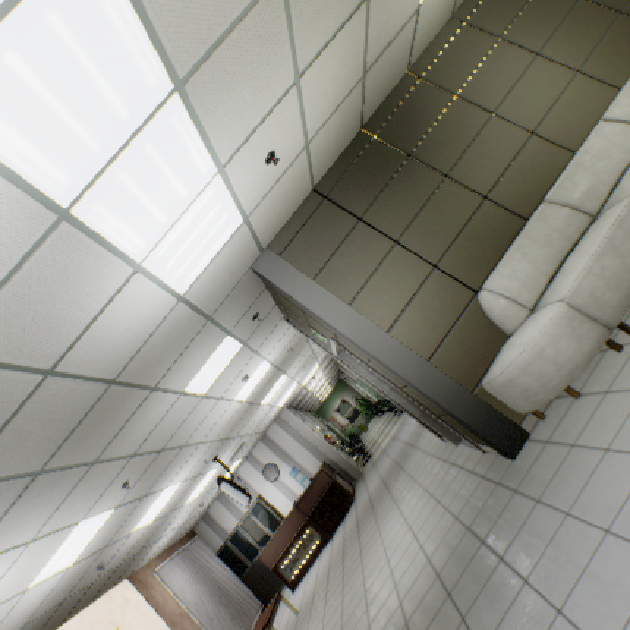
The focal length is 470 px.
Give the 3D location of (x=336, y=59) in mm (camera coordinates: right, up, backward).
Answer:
(184, 2304, -4025)

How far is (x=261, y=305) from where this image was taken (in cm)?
683

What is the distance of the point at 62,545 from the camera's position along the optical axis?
19.6ft

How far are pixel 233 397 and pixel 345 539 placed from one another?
428cm

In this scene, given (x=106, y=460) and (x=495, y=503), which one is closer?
(x=495, y=503)

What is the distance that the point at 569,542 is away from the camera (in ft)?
10.5

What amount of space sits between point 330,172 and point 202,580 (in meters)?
12.5

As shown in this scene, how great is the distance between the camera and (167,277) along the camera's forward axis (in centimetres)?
391

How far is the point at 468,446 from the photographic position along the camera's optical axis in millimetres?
6733

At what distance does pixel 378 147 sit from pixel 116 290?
374 cm

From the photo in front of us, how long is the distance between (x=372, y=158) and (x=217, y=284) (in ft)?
8.09

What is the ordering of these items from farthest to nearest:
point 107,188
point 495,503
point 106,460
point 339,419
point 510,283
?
point 339,419 → point 106,460 → point 510,283 → point 495,503 → point 107,188

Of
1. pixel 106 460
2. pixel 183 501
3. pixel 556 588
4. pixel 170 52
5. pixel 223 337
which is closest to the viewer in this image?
pixel 170 52

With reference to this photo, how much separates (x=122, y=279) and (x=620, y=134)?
5.36m

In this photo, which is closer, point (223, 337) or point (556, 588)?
point (556, 588)

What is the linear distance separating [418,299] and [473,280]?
62 centimetres

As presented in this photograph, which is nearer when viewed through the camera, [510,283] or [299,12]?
[299,12]

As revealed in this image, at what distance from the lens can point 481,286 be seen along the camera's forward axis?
5.28m

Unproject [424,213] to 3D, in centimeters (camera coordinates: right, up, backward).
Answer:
(122, 120, -548)

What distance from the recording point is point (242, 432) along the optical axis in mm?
12558

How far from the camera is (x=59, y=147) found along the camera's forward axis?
212 centimetres

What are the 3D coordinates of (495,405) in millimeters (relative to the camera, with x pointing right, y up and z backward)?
(1748, -851, -5045)

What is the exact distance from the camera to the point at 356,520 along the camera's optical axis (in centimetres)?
1113
